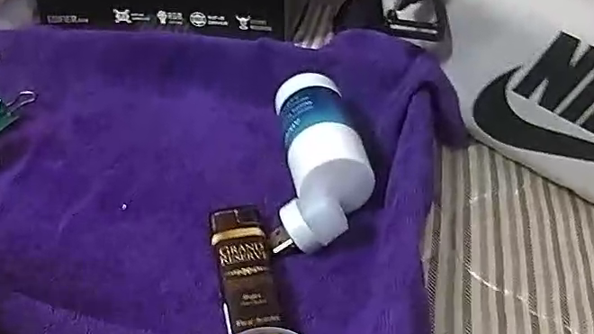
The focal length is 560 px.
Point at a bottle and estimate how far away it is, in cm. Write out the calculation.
Location: (333, 174)
Endpoints: (288, 163), (370, 165)
Size in pixels = sqrt((370 - 288)^2 + (165 - 163)^2) = 82 px
Real size ≈ 3.7 cm
Distance from the camera = focal length * real size / size in pixels = 560 * 3.7 / 82 = 25.3 cm
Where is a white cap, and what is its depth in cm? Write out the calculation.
Location: (312, 222)
Endpoints: (289, 236), (337, 204)
Size in pixels = sqrt((337 - 289)^2 + (236 - 204)^2) = 58 px
Real size ≈ 2.4 cm
Distance from the camera = focal length * real size / size in pixels = 560 * 2.4 / 58 = 23.2 cm
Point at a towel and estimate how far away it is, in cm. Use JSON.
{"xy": [77, 263], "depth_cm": 24.3}
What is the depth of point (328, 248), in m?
0.24
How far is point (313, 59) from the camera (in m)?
0.31
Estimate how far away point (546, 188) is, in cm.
28.0
